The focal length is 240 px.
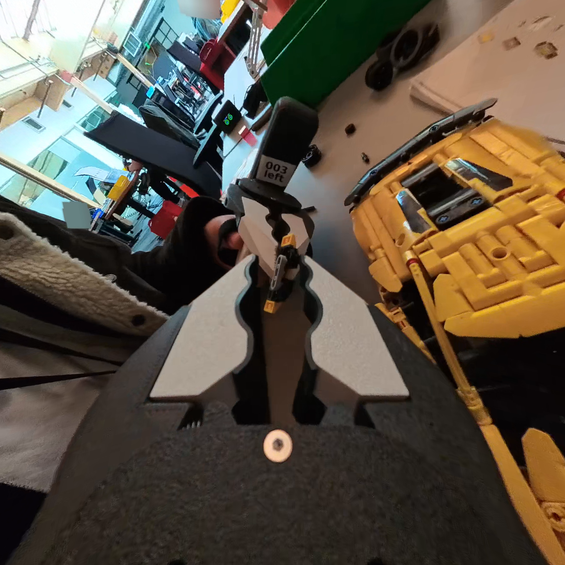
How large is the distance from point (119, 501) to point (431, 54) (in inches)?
18.23

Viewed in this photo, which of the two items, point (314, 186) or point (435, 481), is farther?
point (314, 186)

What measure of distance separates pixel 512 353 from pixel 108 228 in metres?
4.71

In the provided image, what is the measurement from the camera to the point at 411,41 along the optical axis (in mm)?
306

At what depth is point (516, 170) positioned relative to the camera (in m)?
0.13

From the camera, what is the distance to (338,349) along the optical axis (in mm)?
76

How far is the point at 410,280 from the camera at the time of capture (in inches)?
6.18

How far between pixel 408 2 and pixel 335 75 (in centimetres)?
12.3

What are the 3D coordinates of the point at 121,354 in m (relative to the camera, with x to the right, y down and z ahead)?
(-0.211, 0.095, 0.311)

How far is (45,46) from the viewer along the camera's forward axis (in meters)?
4.29

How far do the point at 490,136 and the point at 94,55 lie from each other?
758.0cm

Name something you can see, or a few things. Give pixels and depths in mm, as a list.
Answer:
- yellow car [458, 244]: 122 mm
- small assembly [281, 269]: 154 mm

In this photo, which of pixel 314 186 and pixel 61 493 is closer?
pixel 61 493

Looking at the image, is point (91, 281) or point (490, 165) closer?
point (490, 165)

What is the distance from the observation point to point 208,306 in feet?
0.31

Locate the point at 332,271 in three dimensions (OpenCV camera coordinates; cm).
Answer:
(5.4, -1.2, 25.4)

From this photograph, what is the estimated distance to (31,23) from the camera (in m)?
3.85

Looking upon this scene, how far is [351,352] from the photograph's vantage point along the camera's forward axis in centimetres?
7.5
